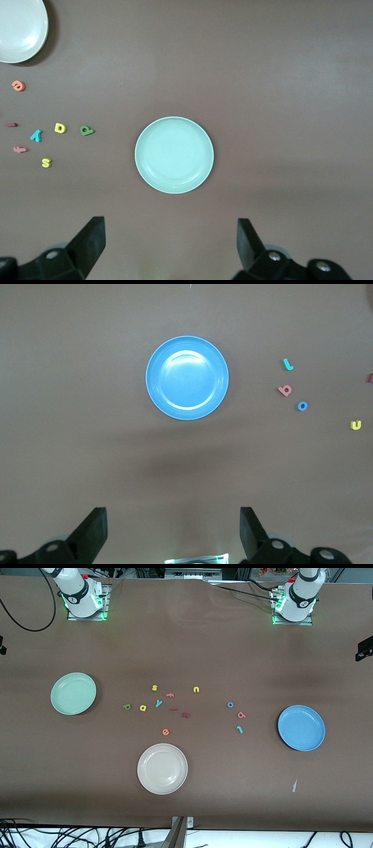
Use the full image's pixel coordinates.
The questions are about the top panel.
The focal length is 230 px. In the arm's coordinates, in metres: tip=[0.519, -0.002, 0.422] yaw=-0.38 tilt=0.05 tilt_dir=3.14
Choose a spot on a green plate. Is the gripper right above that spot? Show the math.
Green plate: at (174, 155)
Spot straight below the gripper: (190, 142)
Offset right in the picture ≈ -0.040 m
Offset up in the picture ≈ -0.033 m
Picture right, in the arm's axes = (cos(yaw), sin(yaw)) = (cos(-0.38), sin(-0.38)) = (0.929, -0.371)
Picture up, in the arm's axes = (-sin(yaw), cos(yaw)) = (0.371, 0.929)
Move = offset right * picture right + offset up * picture up = -0.040 * (0.929, -0.371) + (-0.033) * (0.371, 0.929) = (-0.049, -0.016) m
New position = tip + move = (0.519, -0.002) + (-0.049, -0.016) = (0.470, -0.018) m
Distance to move = sqrt((-0.049)^2 + (-0.016)^2) = 0.052 m
Lined up (within 0.02 m)? 0.052 >= 0.02, so no
